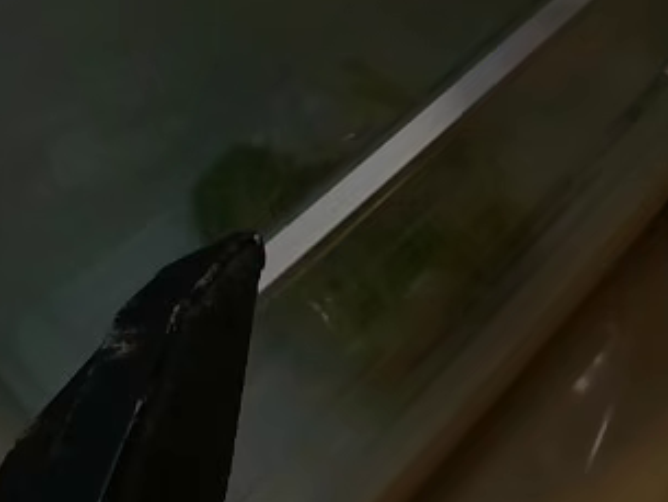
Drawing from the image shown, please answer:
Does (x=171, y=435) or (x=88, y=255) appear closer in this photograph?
(x=171, y=435)

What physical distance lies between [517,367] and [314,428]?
0.182 meters

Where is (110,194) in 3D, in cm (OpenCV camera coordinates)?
(-9.1, -2.4, 38.5)

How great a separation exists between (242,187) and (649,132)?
1.180 feet

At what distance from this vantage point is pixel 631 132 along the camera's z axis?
0.617m

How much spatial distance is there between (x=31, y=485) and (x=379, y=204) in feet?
1.054

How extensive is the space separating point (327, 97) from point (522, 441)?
0.329m

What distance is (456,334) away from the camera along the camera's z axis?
1.822ft

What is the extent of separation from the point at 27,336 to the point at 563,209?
36.2 cm

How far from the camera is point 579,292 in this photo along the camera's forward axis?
0.635m

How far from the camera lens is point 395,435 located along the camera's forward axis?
21.61 inches

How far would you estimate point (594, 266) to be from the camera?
0.632 m

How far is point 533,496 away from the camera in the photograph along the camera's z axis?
61.5cm

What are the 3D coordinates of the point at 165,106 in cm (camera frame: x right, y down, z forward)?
(-7.4, -6.5, 40.9)

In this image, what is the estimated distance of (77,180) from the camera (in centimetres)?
38.6

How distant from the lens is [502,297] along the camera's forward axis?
571 mm

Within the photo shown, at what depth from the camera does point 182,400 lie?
0.085 m

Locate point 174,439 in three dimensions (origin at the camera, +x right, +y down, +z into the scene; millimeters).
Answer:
(-14, 16, 83)

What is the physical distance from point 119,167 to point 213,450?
31.3cm
